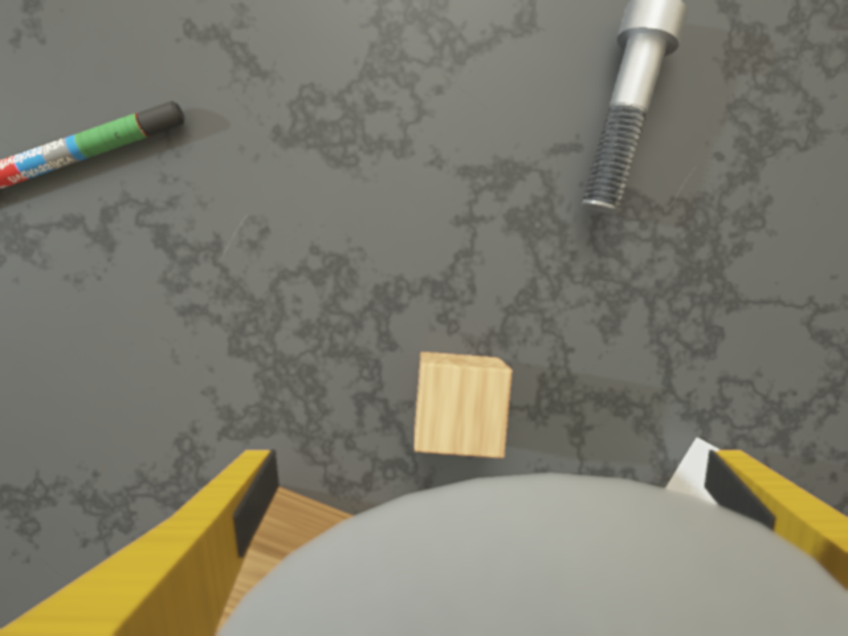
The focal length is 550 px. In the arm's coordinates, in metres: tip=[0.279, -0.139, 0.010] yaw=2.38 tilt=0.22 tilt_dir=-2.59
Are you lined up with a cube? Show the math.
Cube: at (461, 404)
Spot straight below the gripper: (473, 431)
Offset right in the picture: about -0.004 m
Offset up in the picture: about 0.009 m
Picture right, in the arm's axes = (cos(yaw), sin(yaw)) = (cos(2.38), sin(2.38)) = (-0.724, 0.690)
Picture up, in the arm's axes = (-sin(yaw), cos(yaw)) = (-0.690, -0.724)
Move = offset right * picture right + offset up * picture up = -0.004 * (-0.724, 0.690) + 0.009 * (-0.690, -0.724) = (-0.003, -0.009) m
Target = tip + move = (0.279, -0.139) + (-0.003, -0.009) = (0.276, -0.148) m
Distance to move = sqrt((-0.003)^2 + (-0.009)^2) = 0.009 m
Lined up (within 0.02 m)? 0.009 < 0.02, so yes
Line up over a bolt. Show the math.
Bolt: at (632, 94)
Spot straight below the gripper: (473, 431)
Offset right in the picture: about 0.050 m
Offset up in the picture: about 0.100 m
Picture right, in the arm's axes = (cos(yaw), sin(yaw)) = (cos(2.38), sin(2.38)) = (-0.724, 0.690)
Picture up, in the arm's axes = (-sin(yaw), cos(yaw)) = (-0.690, -0.724)
Move = offset right * picture right + offset up * picture up = 0.050 * (-0.724, 0.690) + 0.100 * (-0.690, -0.724) = (-0.105, -0.038) m
Target = tip + move = (0.279, -0.139) + (-0.105, -0.038) = (0.174, -0.177) m
Distance to move = sqrt((-0.105)^2 + (-0.038)^2) = 0.112 m
Already lined up (within 0.02 m)? 0.112 >= 0.02, so no
